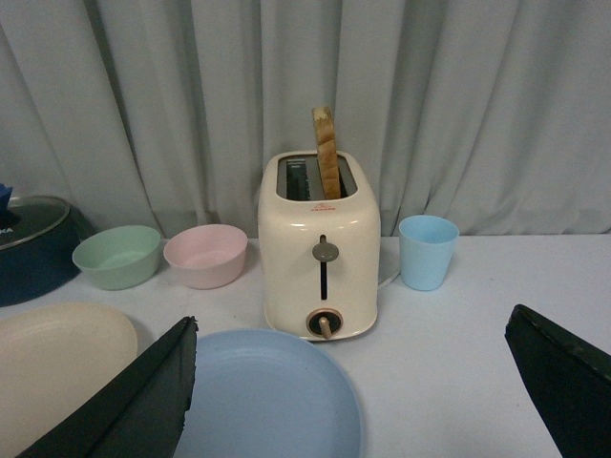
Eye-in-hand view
Gripper needs to face the blue plate at (272, 398). What's the shift across and up/down? Use a full sentence. -> Lining up the fingers on the blue plate at (272, 398) means moving them 4.1 cm to the left and 25.5 cm down.
The blue cup at (430, 264) sits on which side of the fingers, left or right? Use a full sentence. -> To grasp the blue cup at (430, 264), the jaws have to slide right.
